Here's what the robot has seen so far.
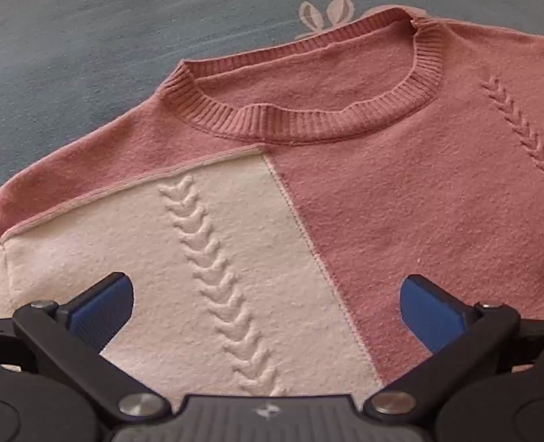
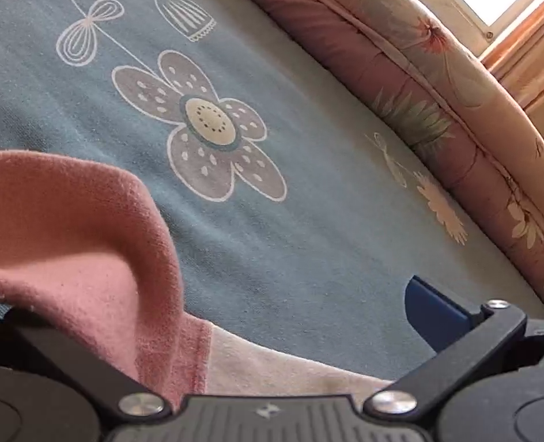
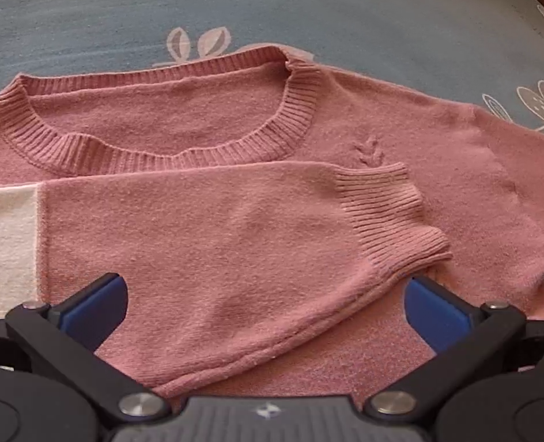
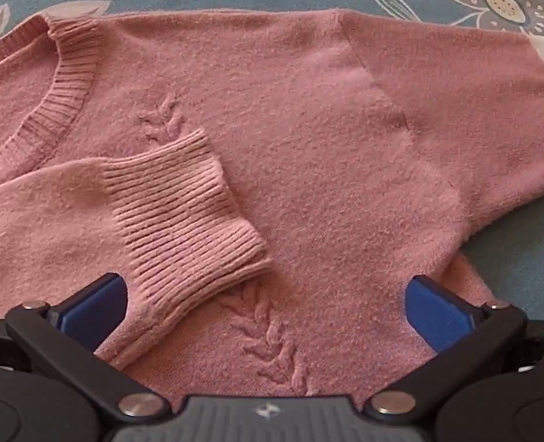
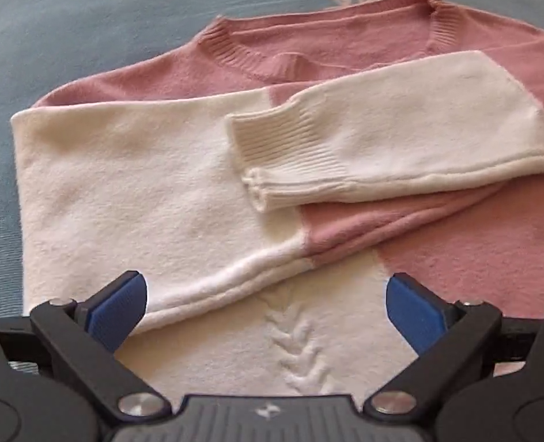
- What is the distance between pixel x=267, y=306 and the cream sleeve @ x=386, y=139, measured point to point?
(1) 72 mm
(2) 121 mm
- (2)
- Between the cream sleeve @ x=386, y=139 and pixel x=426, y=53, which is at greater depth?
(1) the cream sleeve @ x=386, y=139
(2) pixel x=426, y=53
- (2)
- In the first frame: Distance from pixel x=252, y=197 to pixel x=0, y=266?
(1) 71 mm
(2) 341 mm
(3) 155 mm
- (3)
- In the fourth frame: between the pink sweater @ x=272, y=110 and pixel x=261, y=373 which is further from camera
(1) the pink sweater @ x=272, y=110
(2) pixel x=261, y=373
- (1)
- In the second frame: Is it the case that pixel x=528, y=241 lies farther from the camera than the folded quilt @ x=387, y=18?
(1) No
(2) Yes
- (2)
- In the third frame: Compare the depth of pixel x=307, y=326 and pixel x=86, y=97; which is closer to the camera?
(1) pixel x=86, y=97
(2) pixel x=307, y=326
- (2)
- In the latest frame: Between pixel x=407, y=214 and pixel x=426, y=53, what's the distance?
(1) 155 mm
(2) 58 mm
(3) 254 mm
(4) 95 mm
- (1)
